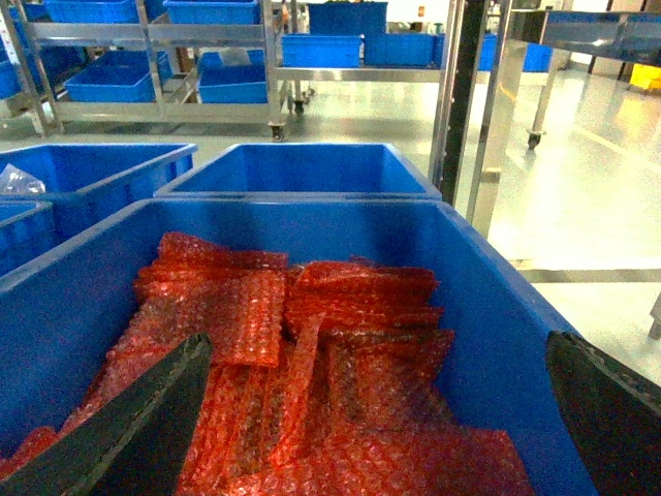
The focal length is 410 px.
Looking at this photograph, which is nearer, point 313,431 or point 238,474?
point 238,474

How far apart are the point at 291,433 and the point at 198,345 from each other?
18.7cm

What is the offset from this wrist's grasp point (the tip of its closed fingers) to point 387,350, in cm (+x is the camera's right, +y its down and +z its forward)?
(3.5, 6.0, 27.0)

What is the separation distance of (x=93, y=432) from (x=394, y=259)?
1.458 ft

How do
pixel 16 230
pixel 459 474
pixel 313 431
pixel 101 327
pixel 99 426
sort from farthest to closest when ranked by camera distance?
pixel 16 230 → pixel 101 327 → pixel 313 431 → pixel 459 474 → pixel 99 426

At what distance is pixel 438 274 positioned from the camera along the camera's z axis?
42.1 cm

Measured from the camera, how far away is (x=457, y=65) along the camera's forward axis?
66.5 cm

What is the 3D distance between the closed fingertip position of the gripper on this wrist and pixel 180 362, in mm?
44

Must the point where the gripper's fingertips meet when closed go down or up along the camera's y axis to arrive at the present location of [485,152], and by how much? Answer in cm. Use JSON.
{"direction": "up", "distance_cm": 20.5}

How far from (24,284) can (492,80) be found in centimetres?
68.4

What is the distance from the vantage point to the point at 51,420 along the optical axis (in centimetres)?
28.9

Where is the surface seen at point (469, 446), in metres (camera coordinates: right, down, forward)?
(0.075, 0.108, 0.237)

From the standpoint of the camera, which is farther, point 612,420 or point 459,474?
point 459,474

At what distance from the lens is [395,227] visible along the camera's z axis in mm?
484

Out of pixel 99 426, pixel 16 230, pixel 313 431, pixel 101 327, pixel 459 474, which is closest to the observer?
pixel 99 426

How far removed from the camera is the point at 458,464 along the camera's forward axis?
0.738 ft

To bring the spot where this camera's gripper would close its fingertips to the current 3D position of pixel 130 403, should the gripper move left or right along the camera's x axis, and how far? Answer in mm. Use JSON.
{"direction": "left", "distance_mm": 46}

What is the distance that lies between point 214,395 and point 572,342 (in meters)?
0.250

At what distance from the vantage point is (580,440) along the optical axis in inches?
3.48

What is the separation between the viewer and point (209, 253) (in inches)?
17.14

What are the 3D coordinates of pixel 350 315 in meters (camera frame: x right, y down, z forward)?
(0.011, 0.053, 0.377)

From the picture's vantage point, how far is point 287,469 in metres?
0.222

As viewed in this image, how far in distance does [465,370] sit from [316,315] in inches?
5.16

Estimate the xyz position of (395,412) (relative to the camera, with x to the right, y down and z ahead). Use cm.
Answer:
(4.4, 11.9, 31.9)

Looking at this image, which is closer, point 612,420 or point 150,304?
point 612,420

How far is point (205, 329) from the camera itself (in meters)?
0.348

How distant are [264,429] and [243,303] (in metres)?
0.133
